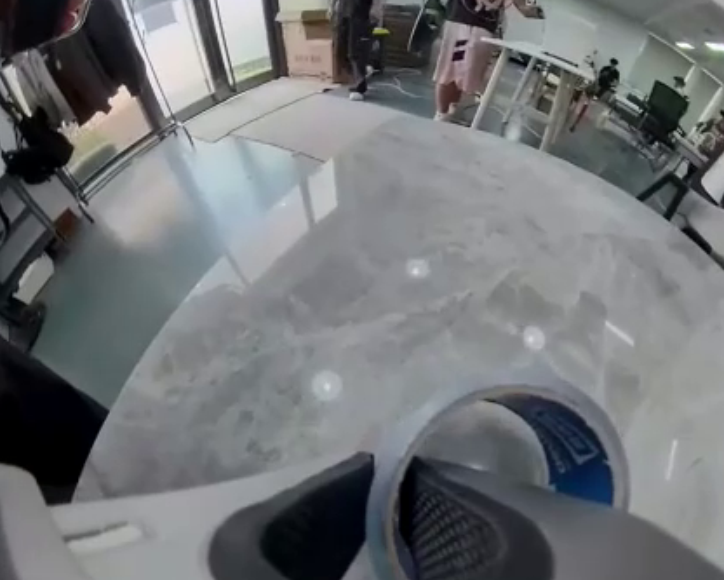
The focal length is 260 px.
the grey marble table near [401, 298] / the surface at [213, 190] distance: 188.8 cm.
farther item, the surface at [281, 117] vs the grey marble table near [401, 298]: The surface at [281, 117].
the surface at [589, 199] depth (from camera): 25.8 cm.
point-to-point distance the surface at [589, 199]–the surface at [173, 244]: 176.7 cm.
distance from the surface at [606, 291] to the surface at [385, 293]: 20.5 cm.
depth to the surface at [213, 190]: 162.6 cm.
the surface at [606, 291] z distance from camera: 18.4 cm.
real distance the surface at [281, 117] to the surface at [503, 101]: 188.9 cm.
